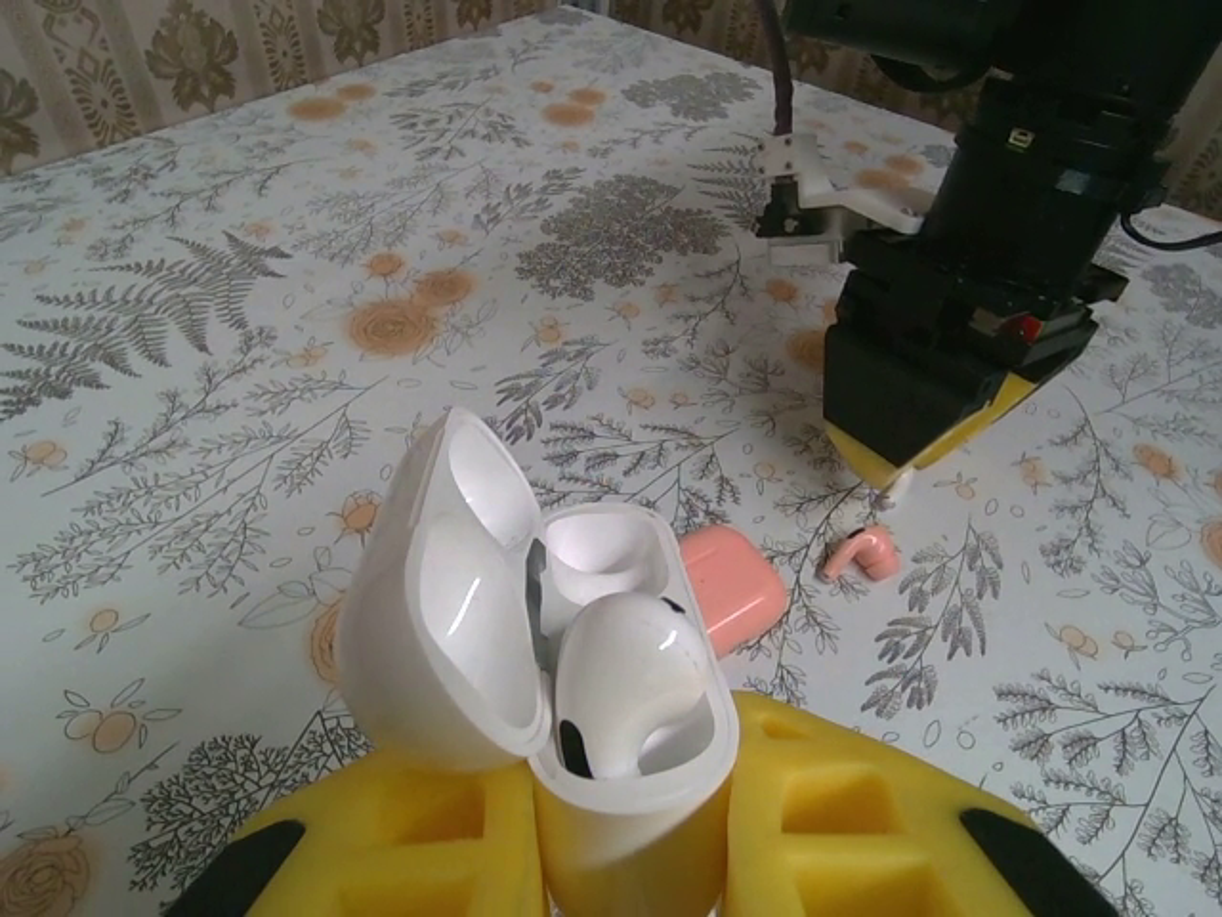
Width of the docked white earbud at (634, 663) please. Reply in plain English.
The real-world width of the docked white earbud at (634, 663) is close to 14 mm.

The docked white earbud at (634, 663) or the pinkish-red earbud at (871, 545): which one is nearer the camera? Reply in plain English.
From the camera's viewpoint, the closer of the docked white earbud at (634, 663) and the pinkish-red earbud at (871, 545) is the docked white earbud.

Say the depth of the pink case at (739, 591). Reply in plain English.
The estimated depth of the pink case at (739, 591) from the camera is 256 mm.

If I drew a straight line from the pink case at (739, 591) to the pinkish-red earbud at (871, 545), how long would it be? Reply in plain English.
The distance of the pink case at (739, 591) from the pinkish-red earbud at (871, 545) is about 63 mm.

